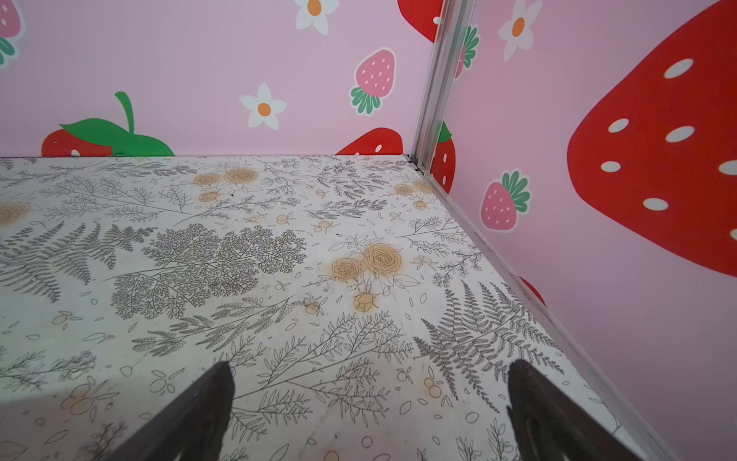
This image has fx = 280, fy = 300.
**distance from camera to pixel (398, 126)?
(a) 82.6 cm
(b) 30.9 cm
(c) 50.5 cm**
(c)

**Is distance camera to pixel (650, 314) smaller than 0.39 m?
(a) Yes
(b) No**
(a)

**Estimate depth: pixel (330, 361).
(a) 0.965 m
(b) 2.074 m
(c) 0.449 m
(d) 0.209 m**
(d)

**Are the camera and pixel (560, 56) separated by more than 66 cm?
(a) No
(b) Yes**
(a)

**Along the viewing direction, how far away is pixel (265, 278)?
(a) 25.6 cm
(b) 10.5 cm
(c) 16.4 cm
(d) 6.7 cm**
(a)

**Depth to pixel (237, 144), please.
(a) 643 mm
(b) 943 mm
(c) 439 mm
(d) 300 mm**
(c)

